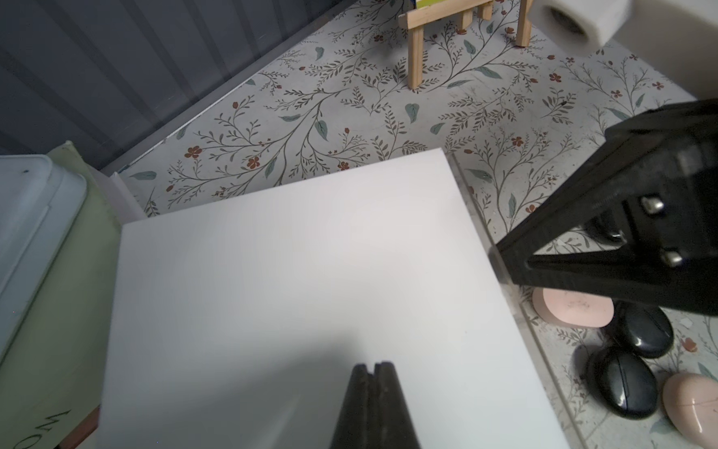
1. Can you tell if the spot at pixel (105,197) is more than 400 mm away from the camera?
no
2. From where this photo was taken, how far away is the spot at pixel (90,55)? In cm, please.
It's roughly 29 cm from the lens.
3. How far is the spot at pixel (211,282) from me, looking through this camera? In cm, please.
Estimated at 12 cm.
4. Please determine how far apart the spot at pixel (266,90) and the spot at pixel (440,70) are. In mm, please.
Best guess: 238 mm.
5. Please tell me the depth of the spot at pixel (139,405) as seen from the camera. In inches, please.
Close to 4 in.
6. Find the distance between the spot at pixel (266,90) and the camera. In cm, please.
Roughly 37 cm from the viewpoint.
